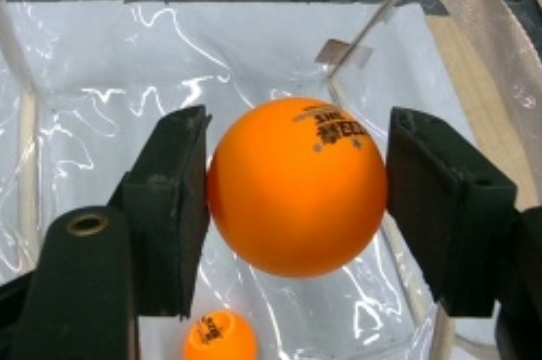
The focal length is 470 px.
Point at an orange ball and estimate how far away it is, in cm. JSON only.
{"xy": [295, 185], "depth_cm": 7.7}
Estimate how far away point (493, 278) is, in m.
0.073
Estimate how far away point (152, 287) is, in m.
0.073
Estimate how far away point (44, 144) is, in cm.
30.3
